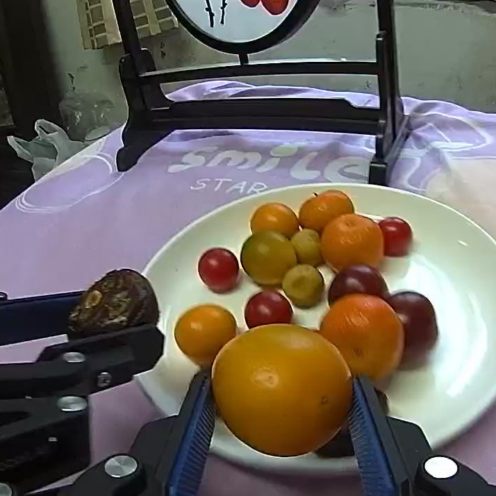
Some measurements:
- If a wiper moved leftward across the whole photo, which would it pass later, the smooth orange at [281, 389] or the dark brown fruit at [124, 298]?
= the dark brown fruit
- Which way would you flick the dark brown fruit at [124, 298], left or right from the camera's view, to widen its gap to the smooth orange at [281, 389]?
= left
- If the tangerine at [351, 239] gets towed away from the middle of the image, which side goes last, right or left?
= left
